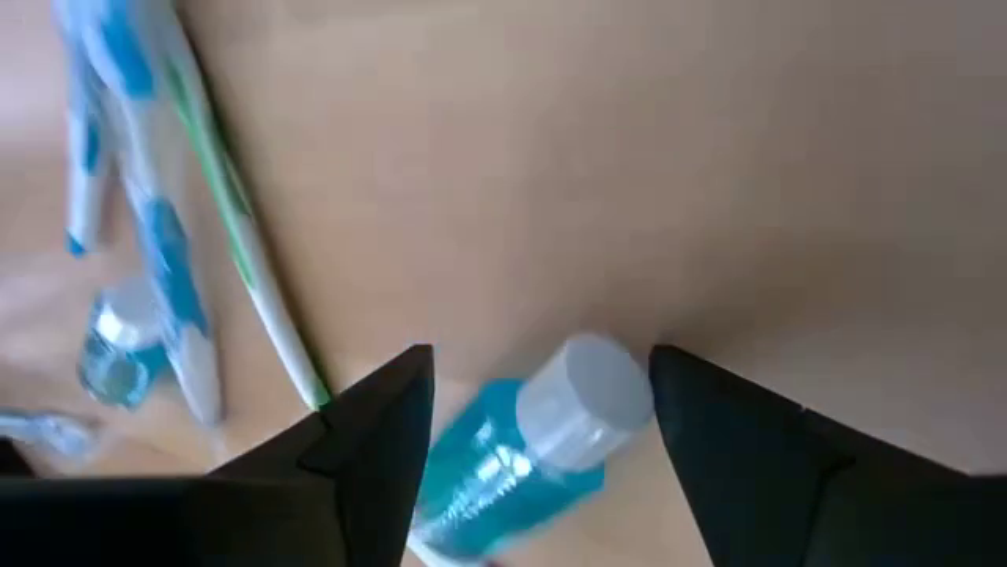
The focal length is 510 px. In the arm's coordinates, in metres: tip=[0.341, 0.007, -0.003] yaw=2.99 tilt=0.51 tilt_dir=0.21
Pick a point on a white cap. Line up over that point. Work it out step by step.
White cap: pixel (586, 399)
Spot straight below the gripper: (550, 366)
Error right in the image ≈ 0.011 m
Error up in the image ≈ 0.004 m
Image right, in the arm's axes = (cos(yaw), sin(yaw)) = (cos(2.99), sin(2.99)) = (-0.989, 0.151)
Image up, in the arm's axes = (-sin(yaw), cos(yaw)) = (-0.151, -0.989)
Move = error right × image right + error up × image up = 0.011 × (-0.989, 0.151) + 0.004 × (-0.151, -0.989) = (-0.011, -0.002) m
Target = tip + move = (0.341, 0.007) + (-0.011, -0.002) = (0.330, 0.005) m
Distance to move = √((-0.011)² + (-0.002)²) = 0.011 m
Lined up before the move (within 0.02 m)? 0.011 < 0.02, so yes
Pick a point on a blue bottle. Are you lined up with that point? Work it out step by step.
Blue bottle: pixel (515, 462)
Spot straight below the gripper: (550, 366)
Error right in the image ≈ -0.002 m
Error up in the image ≈ -0.016 m
Image right, in the arm's axes = (cos(yaw), sin(yaw)) = (cos(2.99), sin(2.99)) = (-0.989, 0.151)
Image up, in the arm's axes = (-sin(yaw), cos(yaw)) = (-0.151, -0.989)
Move = error right × image right + error up × image up = -0.002 × (-0.989, 0.151) + (-0.016) × (-0.151, -0.989) = (0.004, 0.016) m
Target = tip + move = (0.341, 0.007) + (0.004, 0.016) = (0.345, 0.023) m
Distance to move = √(0.004² + 0.016²) = 0.016 m
Lined up (within 0.02 m)? 0.016 < 0.02, so yes
